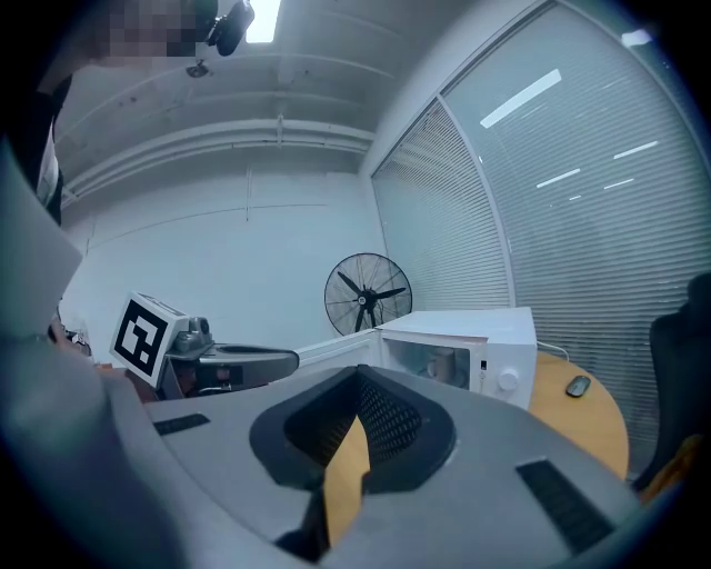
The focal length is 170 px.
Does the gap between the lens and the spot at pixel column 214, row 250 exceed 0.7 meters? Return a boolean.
True
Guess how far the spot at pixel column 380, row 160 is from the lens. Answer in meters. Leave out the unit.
1.498
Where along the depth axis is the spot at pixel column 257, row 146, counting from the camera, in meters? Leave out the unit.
1.261
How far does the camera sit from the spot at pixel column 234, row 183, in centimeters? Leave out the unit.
144.3
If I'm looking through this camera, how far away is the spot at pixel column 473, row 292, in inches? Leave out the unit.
35.6
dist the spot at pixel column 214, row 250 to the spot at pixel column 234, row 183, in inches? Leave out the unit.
30.7
